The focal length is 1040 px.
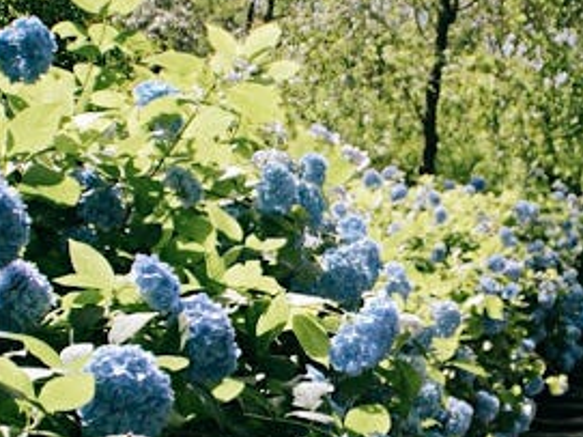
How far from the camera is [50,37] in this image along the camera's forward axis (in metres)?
2.14

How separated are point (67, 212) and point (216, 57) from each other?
496mm

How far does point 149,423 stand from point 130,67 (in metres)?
1.91

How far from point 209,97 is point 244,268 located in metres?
0.63

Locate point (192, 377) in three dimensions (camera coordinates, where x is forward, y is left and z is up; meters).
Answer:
(1.64, 0.15, -0.25)

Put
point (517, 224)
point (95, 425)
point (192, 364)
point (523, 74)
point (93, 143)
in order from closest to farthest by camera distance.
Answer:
point (95, 425)
point (192, 364)
point (93, 143)
point (517, 224)
point (523, 74)

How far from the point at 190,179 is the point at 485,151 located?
12022 millimetres

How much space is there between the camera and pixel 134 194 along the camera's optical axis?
6.99 feet

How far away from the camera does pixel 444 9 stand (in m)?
12.9

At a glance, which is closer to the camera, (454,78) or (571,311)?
(571,311)

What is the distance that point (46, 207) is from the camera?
6.87 feet

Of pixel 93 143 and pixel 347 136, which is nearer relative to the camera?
pixel 93 143

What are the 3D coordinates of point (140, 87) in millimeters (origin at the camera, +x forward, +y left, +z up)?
(2358, 321, 281)

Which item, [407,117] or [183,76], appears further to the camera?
[407,117]

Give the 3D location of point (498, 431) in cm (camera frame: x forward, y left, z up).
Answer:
(465, -94, -97)

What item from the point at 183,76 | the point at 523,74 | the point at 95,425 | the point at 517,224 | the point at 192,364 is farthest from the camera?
the point at 523,74

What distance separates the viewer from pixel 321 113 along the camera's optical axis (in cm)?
1341

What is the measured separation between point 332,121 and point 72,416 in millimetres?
12151

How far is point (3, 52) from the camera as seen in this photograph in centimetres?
212

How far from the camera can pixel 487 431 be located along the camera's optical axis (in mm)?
4520

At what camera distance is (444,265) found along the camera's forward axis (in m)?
4.84

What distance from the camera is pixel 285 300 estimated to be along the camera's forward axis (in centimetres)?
190

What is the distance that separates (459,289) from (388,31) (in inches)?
370
